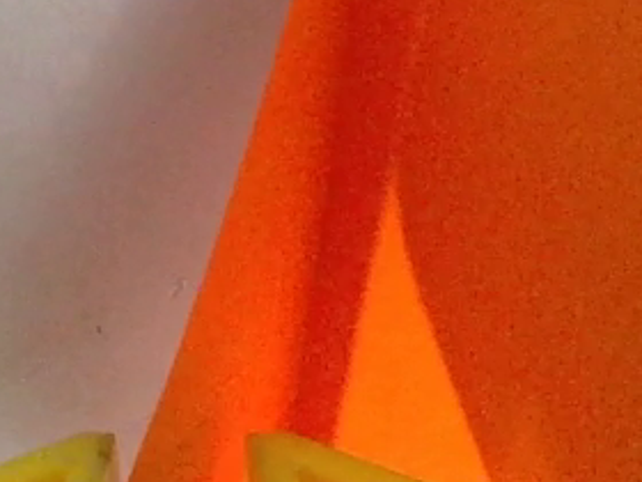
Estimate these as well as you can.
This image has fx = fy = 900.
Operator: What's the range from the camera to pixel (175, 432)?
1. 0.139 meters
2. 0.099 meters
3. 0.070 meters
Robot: 2. 0.099 meters
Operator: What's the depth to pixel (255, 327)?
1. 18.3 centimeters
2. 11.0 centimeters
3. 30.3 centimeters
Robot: 2. 11.0 centimeters
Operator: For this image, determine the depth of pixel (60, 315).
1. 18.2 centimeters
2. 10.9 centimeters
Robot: 2. 10.9 centimeters
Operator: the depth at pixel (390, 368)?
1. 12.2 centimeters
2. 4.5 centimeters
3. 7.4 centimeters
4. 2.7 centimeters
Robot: 1. 12.2 centimeters
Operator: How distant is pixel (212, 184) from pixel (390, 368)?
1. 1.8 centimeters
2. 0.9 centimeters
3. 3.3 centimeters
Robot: 3. 3.3 centimeters
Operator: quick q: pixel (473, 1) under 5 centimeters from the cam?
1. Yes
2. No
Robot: 2. No
